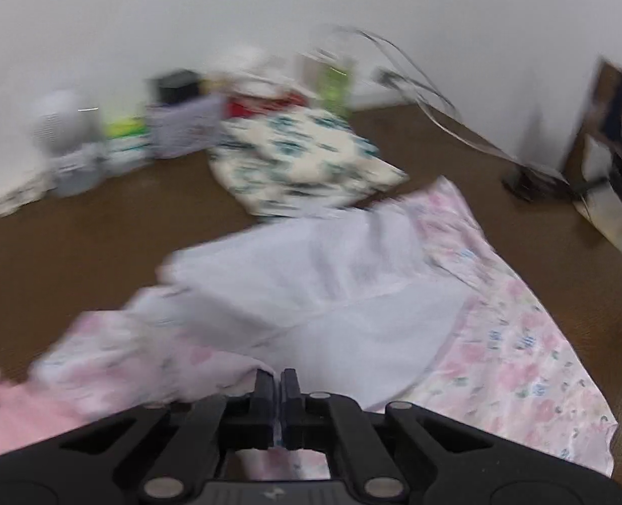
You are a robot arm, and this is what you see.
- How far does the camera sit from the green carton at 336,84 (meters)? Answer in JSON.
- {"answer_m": 0.491}
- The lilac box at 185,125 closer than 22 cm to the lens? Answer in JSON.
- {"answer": false}
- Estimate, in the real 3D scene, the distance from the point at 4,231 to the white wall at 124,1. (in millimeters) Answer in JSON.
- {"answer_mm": 314}
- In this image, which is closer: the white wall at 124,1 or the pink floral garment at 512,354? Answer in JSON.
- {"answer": "pink floral garment"}
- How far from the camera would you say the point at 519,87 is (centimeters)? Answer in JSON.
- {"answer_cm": 81.4}
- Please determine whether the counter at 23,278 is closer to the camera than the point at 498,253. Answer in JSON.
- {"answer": true}
